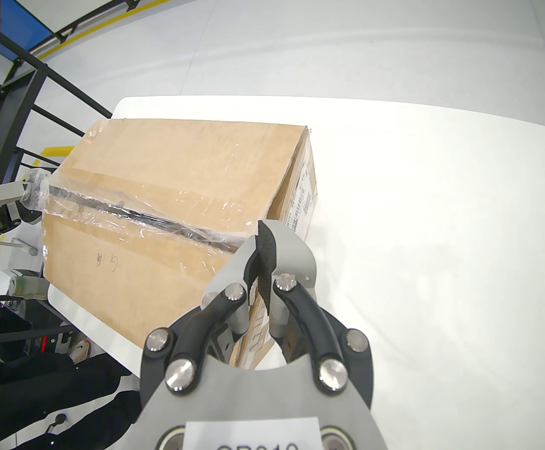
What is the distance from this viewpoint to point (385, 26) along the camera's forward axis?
1.00 metres

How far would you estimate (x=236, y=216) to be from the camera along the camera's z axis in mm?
158

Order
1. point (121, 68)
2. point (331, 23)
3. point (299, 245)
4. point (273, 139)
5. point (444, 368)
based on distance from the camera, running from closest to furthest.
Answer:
1. point (299, 245)
2. point (273, 139)
3. point (444, 368)
4. point (331, 23)
5. point (121, 68)

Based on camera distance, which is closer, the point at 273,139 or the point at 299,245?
the point at 299,245

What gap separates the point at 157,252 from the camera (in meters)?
0.20

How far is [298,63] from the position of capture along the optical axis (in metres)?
1.13

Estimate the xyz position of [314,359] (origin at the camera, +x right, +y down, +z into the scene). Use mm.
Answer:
(16, 39, 62)

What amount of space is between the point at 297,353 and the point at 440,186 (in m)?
0.33

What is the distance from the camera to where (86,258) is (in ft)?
0.71

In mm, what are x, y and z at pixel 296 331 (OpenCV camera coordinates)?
(12, 37, 75)

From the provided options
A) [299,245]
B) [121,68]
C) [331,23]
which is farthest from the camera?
[121,68]

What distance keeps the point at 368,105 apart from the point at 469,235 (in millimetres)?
249

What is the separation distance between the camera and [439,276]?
0.853 ft

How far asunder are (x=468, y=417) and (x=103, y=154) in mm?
523

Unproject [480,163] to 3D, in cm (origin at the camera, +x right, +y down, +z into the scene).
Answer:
(31.1, -9.4, 26.6)

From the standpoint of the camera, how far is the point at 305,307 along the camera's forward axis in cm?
7.2

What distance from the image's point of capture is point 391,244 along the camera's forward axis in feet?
0.94

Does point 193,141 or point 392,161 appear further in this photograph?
point 392,161

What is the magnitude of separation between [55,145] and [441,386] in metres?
2.75

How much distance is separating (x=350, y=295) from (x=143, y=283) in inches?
10.20

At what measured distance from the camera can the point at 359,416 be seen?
0.181ft

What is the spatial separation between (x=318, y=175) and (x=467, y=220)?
0.705 feet

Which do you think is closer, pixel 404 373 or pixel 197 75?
pixel 404 373
